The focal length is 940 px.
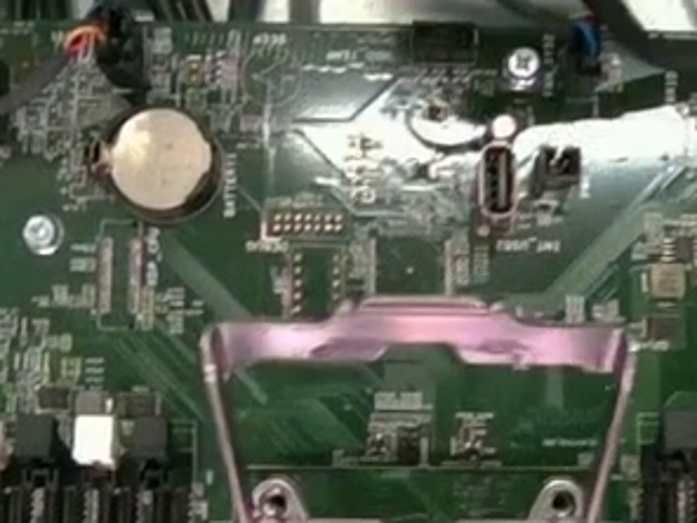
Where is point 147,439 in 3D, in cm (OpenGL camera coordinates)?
(-3.5, -3.1, -16.5)

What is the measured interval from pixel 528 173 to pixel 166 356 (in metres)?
0.080

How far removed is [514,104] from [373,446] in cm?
7.4

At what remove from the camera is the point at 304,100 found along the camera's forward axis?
0.637 feet

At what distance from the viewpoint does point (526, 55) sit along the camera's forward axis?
191 millimetres

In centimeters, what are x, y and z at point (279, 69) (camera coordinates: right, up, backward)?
(-1.3, 3.8, -19.6)

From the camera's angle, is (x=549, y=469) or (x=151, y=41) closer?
(x=549, y=469)

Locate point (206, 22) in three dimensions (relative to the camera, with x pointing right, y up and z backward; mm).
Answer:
(-28, 48, -199)

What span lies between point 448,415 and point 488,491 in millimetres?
17

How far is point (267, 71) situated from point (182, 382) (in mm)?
65

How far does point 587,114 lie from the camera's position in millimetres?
190

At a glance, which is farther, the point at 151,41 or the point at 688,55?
the point at 151,41

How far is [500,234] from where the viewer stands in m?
0.186

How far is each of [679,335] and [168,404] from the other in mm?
102

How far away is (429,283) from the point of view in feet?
0.610

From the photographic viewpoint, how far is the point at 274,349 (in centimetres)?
18.5

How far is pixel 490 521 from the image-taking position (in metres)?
0.175

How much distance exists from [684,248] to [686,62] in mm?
36

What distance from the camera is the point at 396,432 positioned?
181 mm

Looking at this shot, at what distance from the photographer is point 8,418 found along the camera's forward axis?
18.6 centimetres
